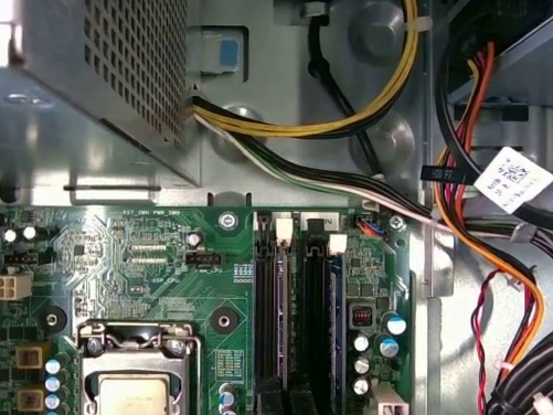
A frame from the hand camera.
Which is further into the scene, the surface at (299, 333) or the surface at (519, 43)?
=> The surface at (299, 333).
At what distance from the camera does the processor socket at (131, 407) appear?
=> 17.5 centimeters.
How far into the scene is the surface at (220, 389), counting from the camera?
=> 18.1 centimeters.
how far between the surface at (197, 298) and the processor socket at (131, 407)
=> 5.2 centimeters.
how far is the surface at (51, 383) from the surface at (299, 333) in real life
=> 10.4 centimeters.
